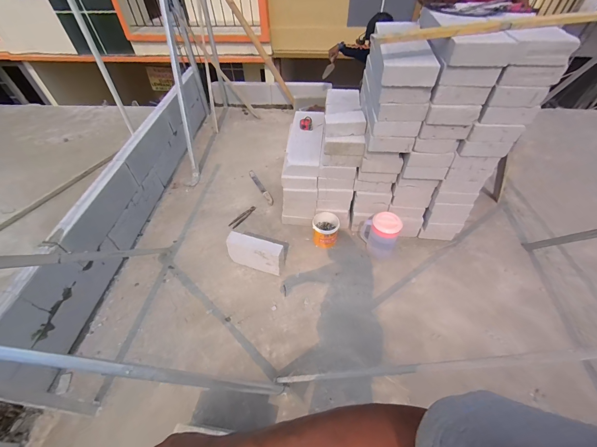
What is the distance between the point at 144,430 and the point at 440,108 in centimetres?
190.6

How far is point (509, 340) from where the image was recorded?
130.2 cm

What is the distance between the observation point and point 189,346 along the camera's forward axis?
1310 mm

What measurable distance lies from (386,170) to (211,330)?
120.9 centimetres

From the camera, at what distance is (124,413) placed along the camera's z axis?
1.22 metres

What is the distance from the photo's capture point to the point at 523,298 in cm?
144.5

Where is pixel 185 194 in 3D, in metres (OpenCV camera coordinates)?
(-0.842, -0.215, 2.032)

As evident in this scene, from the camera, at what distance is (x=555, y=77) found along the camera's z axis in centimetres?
101.0

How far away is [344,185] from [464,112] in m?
0.66

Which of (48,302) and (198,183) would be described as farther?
(198,183)

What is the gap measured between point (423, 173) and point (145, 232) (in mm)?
1714

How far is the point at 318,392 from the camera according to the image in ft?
3.86

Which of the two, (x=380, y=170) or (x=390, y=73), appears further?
(x=380, y=170)

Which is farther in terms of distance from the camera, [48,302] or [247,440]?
[48,302]

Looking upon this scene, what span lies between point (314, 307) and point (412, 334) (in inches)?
19.64

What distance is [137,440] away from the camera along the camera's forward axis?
3.954ft

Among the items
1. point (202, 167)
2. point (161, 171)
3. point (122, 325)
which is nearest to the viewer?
point (122, 325)

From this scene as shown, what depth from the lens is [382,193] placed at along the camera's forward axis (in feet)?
5.17

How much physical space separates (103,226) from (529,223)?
2.62 m

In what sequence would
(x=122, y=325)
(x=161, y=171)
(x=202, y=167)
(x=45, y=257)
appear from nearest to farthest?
(x=45, y=257) < (x=122, y=325) < (x=161, y=171) < (x=202, y=167)

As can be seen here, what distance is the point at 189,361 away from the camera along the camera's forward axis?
125.7cm

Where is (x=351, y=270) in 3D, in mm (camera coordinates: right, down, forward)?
(302, 266, 1542)

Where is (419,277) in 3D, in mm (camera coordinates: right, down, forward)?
(692, 308, 1560)
